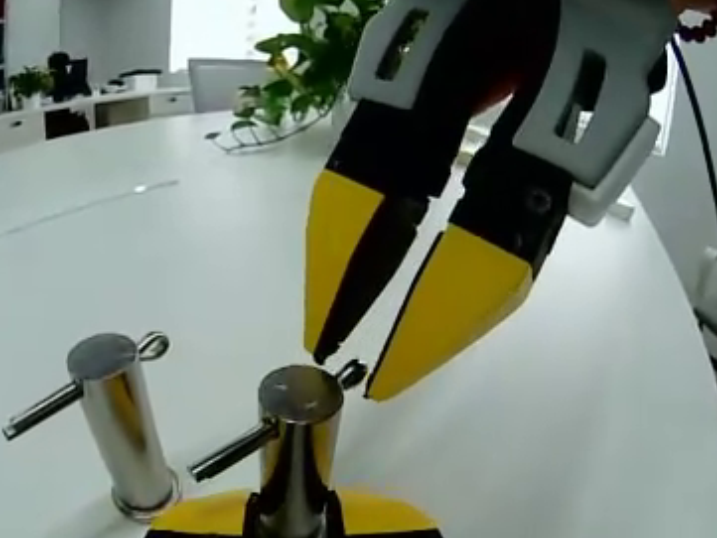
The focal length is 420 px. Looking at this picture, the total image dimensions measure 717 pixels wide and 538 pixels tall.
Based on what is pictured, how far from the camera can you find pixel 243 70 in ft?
5.222

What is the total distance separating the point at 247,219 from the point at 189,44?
13.744ft

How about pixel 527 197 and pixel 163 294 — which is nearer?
pixel 527 197

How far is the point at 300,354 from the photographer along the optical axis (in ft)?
0.670

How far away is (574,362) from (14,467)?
294 mm

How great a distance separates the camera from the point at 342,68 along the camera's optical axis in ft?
2.156

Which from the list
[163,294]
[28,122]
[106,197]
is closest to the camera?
[163,294]

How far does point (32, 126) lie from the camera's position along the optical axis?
6.638 ft

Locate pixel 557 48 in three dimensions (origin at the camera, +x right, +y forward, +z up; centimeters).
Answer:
(5.0, 8.3, 5.3)

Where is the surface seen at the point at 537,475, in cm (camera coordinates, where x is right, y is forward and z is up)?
(8.0, 15.2, -8.4)

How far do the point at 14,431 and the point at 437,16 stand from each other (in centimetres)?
14.7

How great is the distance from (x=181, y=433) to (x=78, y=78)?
12.890ft

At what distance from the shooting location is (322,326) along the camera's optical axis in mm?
104

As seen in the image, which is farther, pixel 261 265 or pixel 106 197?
pixel 106 197

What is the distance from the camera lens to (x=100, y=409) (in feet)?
0.276

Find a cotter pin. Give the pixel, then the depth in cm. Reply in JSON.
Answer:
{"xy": [352, 374], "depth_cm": 10.4}

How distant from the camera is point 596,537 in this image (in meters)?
0.123

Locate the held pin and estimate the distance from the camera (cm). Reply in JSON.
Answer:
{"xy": [296, 419], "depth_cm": 8.5}

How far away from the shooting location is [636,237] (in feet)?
1.855
